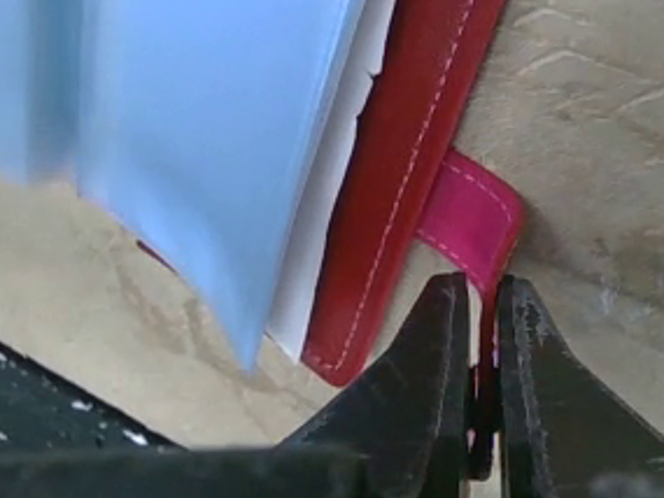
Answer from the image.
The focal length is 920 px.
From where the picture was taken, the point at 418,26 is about 5.3 in away.
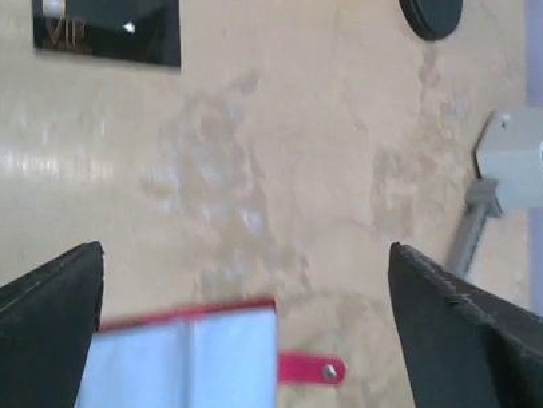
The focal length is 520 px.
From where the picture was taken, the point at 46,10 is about 9.5 in away.
